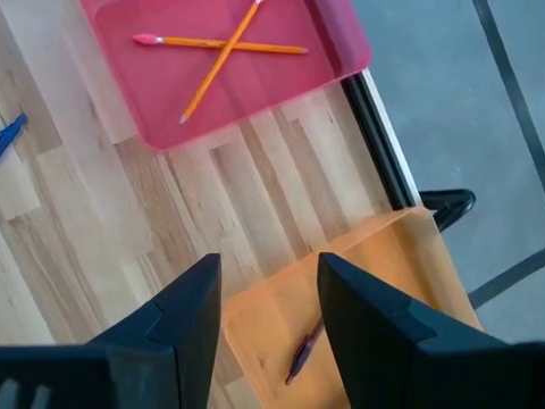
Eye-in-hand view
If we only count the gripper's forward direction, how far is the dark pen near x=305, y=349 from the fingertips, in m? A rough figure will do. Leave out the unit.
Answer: 0.24
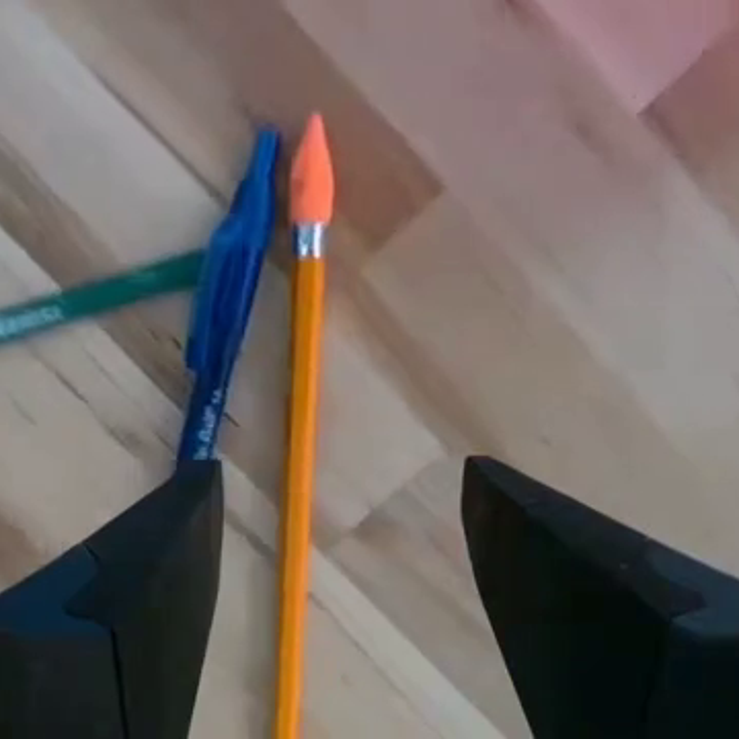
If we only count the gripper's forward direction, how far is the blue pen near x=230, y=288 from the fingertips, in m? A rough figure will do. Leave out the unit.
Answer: 0.07
